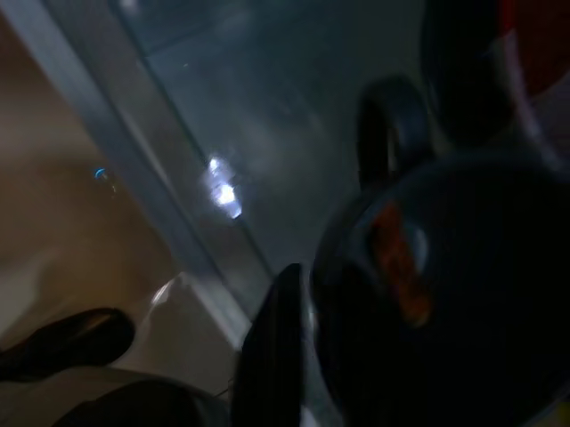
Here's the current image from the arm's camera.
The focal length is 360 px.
Give me the difference in range between the surface at (x=21, y=348) and the surface at (x=402, y=148), the first being farther. (Unit: cm)
44.5

If I drew a straight line from the surface at (x=125, y=354) to the surface at (x=21, y=348), how long would it be, in cm?
14.6

Does the surface at (x=125, y=354) lie beyond 30 cm of the camera?
yes

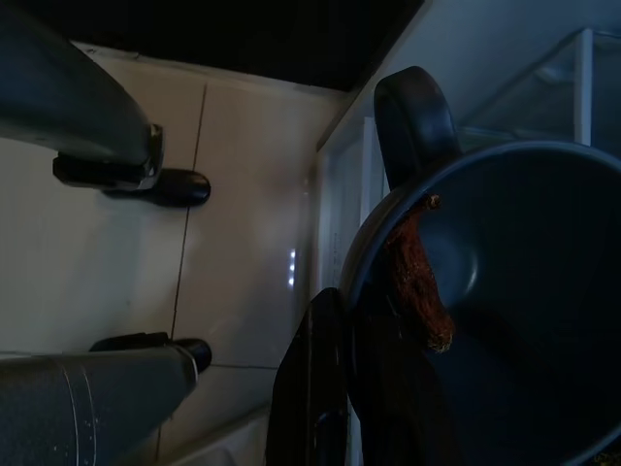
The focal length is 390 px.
If I drew a straight line from the surface at (x=401, y=277) to the surface at (x=185, y=212), how long would it be, in cm?
65.3

Does the surface at (x=433, y=176) lie beyond 20 cm of the camera?
no

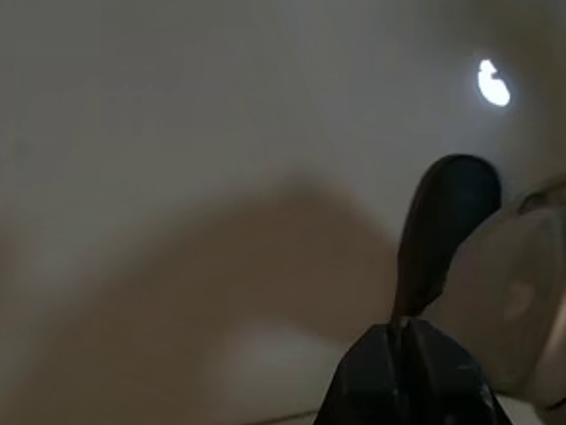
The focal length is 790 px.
If I drew a straight line from the surface at (x=479, y=402) to the surface at (x=470, y=177), how long would it be, in cm?
52.1

Does the surface at (x=340, y=321) lie beyond 29 cm of the camera?
yes

